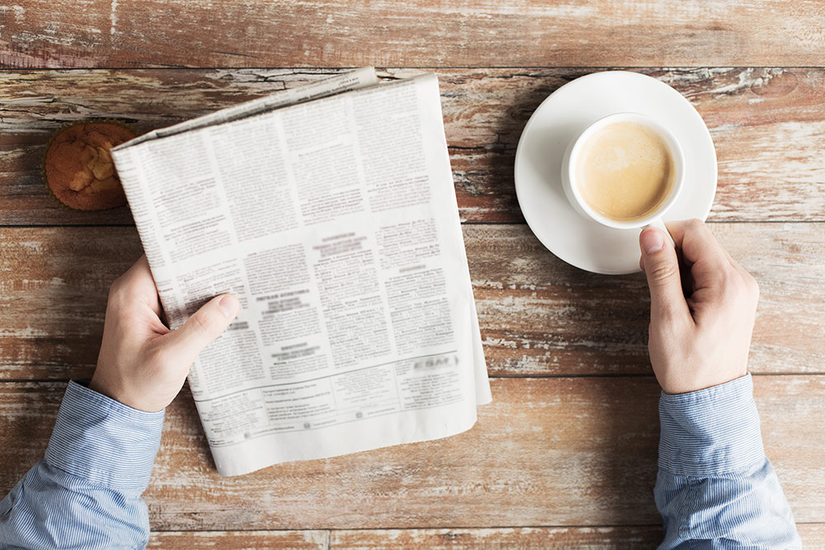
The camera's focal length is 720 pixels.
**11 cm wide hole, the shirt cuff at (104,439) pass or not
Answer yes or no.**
Yes.

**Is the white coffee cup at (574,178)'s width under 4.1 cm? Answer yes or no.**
No.

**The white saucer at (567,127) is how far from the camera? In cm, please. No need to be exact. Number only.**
54

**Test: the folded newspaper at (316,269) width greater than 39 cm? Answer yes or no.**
No.

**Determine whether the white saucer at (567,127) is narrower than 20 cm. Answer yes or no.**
Yes.

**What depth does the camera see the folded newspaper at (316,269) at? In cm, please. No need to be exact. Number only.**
54

